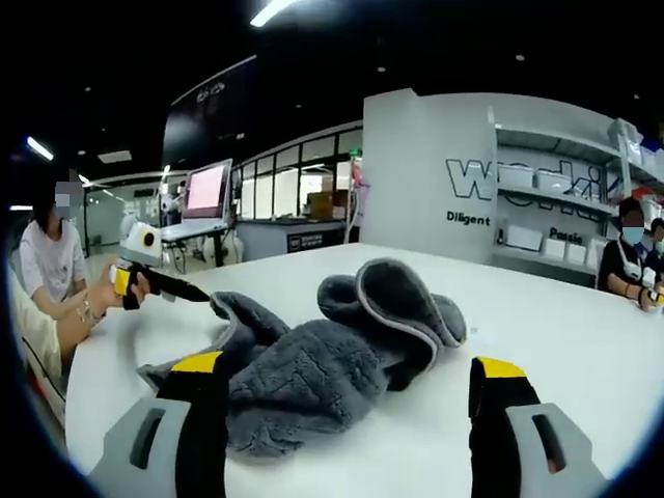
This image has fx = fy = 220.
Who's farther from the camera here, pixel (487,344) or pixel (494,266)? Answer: Pixel (494,266)
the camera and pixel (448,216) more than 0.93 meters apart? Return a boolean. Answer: True
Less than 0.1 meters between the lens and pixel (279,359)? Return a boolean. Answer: False
